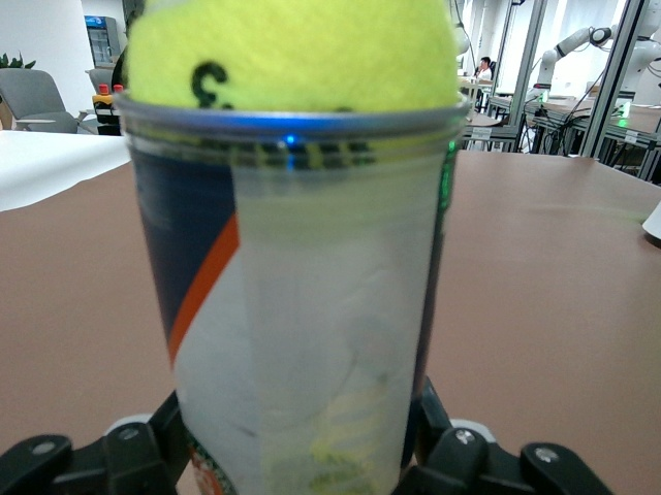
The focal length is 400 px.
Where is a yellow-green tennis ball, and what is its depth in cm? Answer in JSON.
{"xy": [294, 56], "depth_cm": 6.3}
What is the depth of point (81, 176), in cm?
77.8
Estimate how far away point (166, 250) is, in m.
0.08
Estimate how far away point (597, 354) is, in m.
0.34
